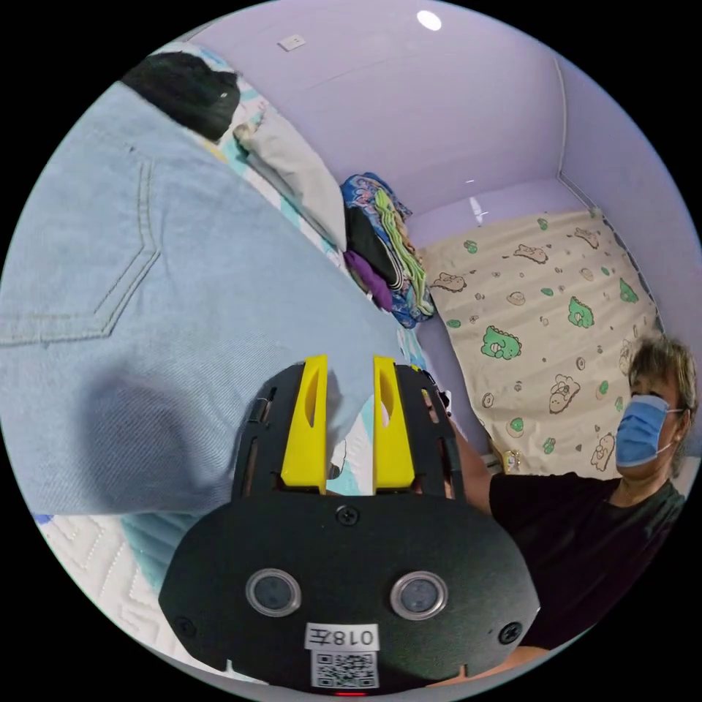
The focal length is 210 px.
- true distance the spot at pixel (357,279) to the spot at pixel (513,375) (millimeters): 1039
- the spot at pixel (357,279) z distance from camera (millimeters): 600
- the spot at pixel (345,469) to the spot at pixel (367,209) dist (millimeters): 1225
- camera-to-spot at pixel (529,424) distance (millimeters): 888
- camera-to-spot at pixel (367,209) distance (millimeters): 980
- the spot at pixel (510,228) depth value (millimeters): 1067
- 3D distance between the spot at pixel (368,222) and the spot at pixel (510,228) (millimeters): 1247
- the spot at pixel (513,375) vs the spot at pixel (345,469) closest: spot at pixel (345,469)
